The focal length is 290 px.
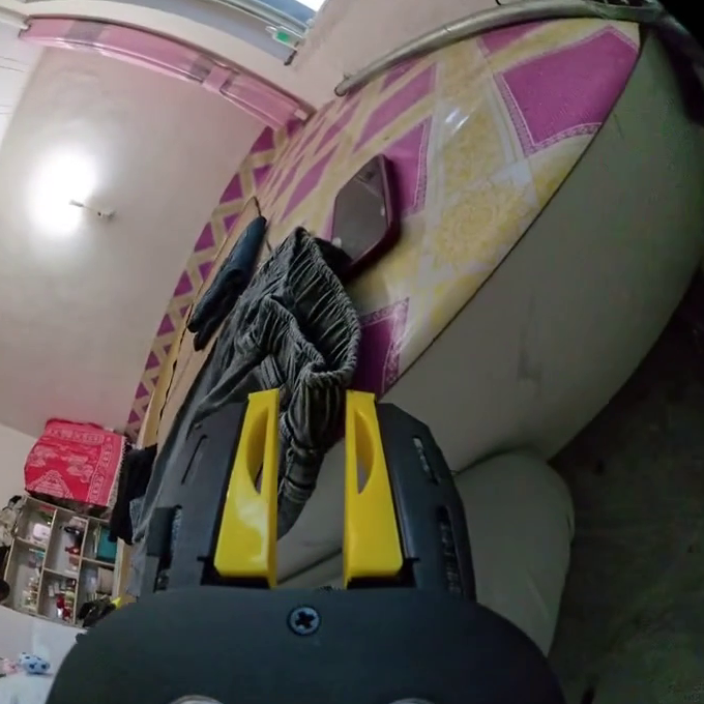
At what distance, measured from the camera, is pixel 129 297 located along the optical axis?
1.949 metres

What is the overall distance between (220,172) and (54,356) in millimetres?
2315

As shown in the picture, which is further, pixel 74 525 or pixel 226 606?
pixel 74 525

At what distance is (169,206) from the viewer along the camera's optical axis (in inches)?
67.42

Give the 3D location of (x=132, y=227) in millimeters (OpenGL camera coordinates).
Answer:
(-1565, 987, -1685)

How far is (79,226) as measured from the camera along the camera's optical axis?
1.502 metres

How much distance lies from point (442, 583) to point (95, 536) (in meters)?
3.742

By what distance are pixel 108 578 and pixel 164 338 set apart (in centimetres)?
255.7

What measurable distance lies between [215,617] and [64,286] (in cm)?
291.5

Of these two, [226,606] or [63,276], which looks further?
[63,276]

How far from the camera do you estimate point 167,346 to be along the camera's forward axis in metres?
2.258

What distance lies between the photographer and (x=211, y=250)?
1974 mm

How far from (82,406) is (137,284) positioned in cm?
165.1

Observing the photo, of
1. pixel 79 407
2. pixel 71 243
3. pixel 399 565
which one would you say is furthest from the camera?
pixel 79 407

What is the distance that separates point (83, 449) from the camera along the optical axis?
7.040ft

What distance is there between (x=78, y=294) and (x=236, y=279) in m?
2.315

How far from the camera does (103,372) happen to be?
2.178 meters

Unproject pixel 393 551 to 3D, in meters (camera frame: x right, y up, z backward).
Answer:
(0.011, -0.046, -0.059)

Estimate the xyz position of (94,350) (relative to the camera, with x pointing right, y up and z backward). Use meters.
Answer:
(-2.343, 0.102, -2.043)

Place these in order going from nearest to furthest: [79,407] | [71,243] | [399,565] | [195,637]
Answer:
[195,637], [399,565], [71,243], [79,407]

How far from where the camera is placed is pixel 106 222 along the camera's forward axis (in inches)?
62.31

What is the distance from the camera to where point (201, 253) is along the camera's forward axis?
1.960 meters

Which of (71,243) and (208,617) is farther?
(71,243)
